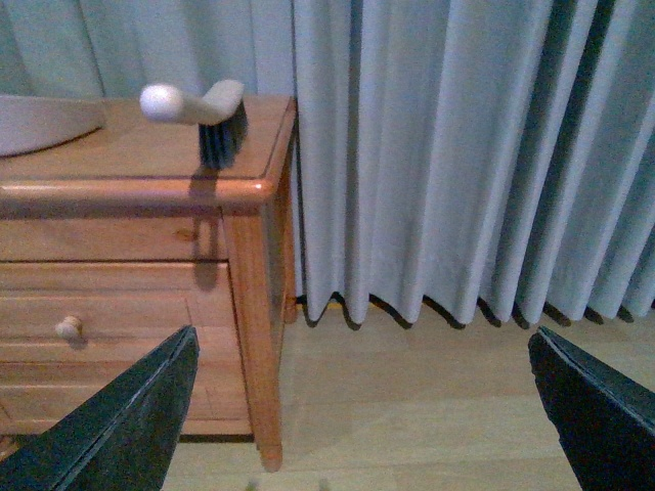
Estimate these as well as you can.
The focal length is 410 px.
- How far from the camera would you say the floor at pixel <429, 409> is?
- 30.3 in
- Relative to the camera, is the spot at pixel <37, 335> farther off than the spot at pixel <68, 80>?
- no
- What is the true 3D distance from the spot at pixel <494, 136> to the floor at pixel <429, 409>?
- 20.2 in
